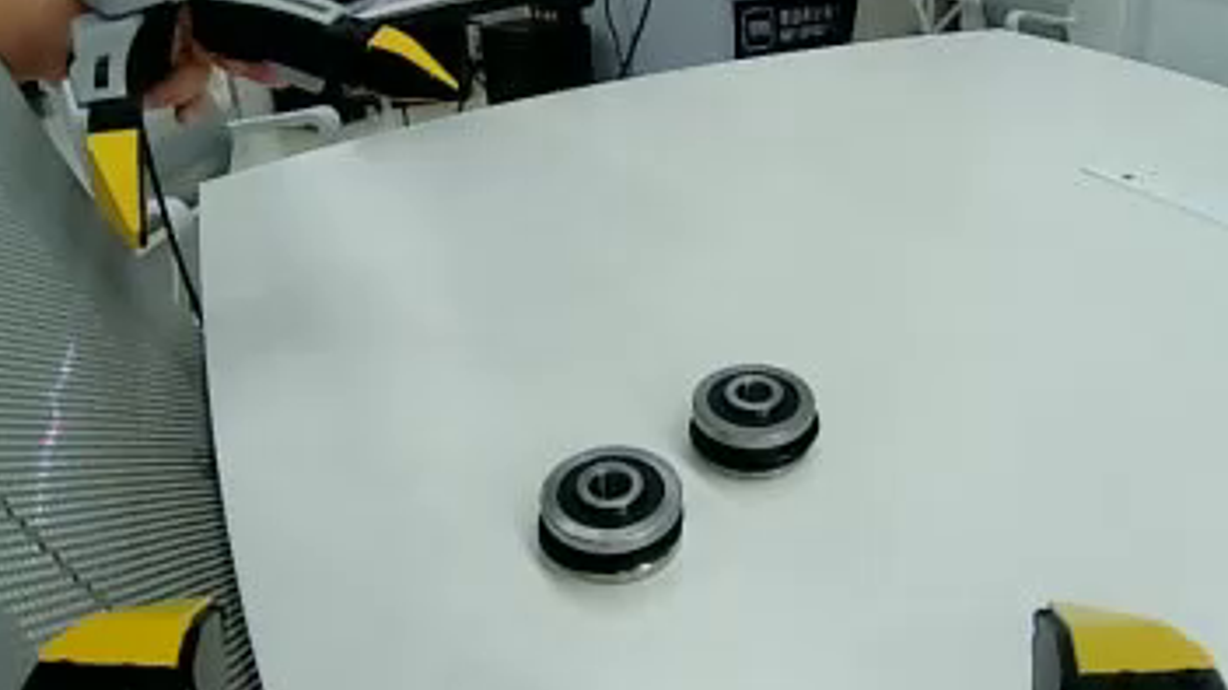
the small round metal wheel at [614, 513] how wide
4.0 centimetres

